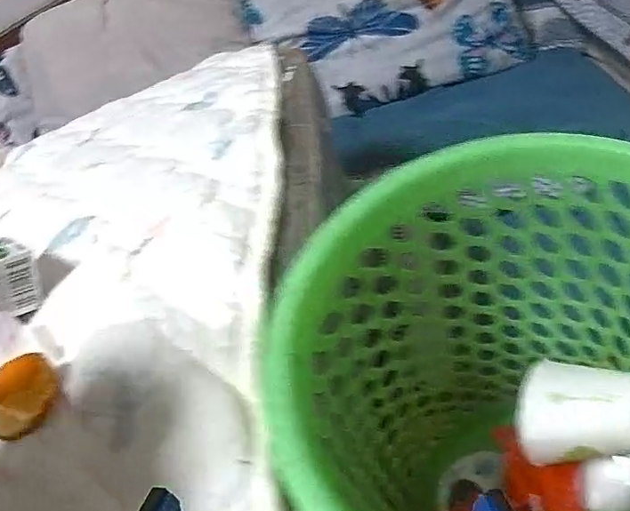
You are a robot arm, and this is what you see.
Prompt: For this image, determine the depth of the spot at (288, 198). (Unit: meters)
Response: ~0.347 m.

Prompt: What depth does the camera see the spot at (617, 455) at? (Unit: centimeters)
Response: ~31.5 cm.

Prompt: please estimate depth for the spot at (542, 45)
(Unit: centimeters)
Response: ~118.0 cm.

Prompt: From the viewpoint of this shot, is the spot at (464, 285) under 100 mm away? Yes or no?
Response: No.

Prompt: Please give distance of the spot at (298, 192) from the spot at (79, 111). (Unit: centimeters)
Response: ~106.9 cm.

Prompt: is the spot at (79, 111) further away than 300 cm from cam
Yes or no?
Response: No.

